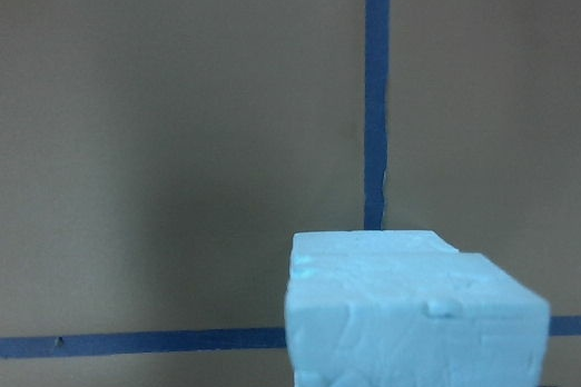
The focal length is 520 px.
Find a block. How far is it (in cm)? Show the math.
Location: (416, 343)
Edges: (291, 359), (541, 359)
Span in pixels = 541 - 291 = 250 px
True span ≈ 6.2 cm
Distance = focal length · true span / span in pixels = 520 · 6.2 / 250 = 12.9 cm
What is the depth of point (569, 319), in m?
0.244
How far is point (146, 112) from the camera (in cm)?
21.3
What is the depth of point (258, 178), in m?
0.221
